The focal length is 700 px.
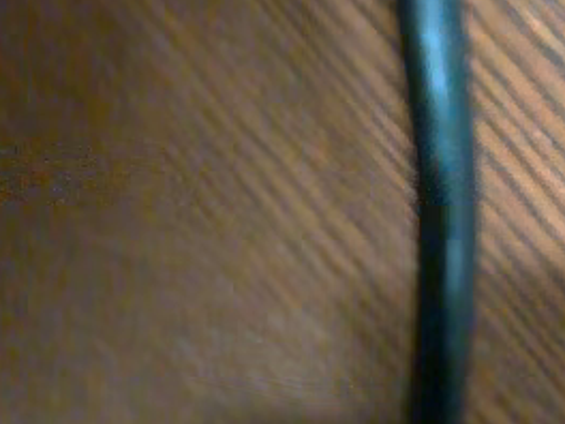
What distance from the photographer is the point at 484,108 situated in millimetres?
88

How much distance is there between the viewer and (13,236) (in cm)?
14.9

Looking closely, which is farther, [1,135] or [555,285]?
[1,135]

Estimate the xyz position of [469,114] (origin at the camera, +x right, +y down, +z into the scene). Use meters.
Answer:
(0.024, -0.013, 0.088)

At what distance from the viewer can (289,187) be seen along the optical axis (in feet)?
0.356

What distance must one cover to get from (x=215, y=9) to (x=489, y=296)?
0.060 m

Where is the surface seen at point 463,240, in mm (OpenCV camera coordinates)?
(23, 4, 86)

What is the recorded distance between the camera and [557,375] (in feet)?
0.287

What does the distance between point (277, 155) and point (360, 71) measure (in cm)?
1.9

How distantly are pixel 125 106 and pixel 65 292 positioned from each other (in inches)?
1.59

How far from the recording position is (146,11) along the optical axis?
11.9cm

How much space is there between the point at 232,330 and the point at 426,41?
0.060 metres

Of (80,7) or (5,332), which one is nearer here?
(80,7)

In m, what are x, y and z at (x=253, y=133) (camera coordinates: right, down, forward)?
(-0.004, -0.012, 0.111)

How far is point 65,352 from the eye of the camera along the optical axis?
147mm

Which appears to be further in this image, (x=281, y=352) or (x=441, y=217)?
(x=281, y=352)

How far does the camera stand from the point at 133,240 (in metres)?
0.130

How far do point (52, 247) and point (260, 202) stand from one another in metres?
0.051

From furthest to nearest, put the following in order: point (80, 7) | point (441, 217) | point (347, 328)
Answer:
point (80, 7), point (347, 328), point (441, 217)

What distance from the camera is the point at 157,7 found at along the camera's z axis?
0.388 ft

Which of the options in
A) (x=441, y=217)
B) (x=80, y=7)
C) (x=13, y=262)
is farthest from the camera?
(x=13, y=262)

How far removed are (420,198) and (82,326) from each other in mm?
80

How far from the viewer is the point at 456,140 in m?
0.085
